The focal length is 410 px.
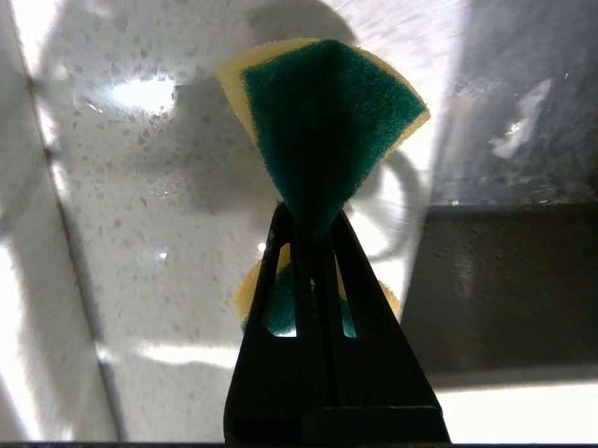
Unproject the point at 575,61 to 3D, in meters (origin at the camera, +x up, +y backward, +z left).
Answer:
(0.154, -0.400, -0.261)

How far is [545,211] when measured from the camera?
0.450m

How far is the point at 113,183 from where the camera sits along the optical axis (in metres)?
0.154

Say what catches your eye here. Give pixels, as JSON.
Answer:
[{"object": "yellow-and-green sponge", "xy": [322, 118]}]

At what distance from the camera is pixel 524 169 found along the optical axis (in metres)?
0.436

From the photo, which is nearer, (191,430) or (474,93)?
(191,430)

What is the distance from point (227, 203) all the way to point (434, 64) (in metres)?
0.097

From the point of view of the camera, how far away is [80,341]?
0.558 feet

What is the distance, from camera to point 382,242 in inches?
7.46

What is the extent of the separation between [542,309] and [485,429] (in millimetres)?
105

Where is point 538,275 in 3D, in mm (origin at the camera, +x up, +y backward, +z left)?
(-45, -358, -205)

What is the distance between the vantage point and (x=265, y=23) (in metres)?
0.135

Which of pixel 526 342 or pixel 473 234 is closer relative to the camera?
pixel 526 342

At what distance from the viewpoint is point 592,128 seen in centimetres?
43.3

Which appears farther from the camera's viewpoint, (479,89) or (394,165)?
(479,89)

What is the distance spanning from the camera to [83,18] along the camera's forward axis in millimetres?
120

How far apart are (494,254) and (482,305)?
0.077 meters

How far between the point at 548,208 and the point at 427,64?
371mm
